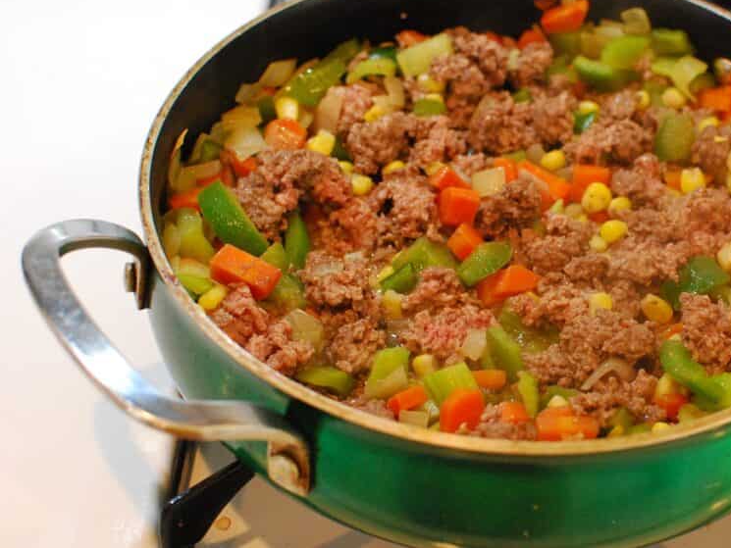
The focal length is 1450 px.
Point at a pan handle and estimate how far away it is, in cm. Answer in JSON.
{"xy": [120, 369], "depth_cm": 43.9}
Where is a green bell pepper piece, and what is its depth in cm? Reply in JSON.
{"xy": [231, 219], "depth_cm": 55.8}
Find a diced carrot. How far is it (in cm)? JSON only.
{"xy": [244, 271], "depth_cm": 54.5}
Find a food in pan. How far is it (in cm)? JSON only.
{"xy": [518, 226], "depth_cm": 58.6}
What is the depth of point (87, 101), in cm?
67.7
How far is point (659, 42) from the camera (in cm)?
65.6
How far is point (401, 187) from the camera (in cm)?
59.3
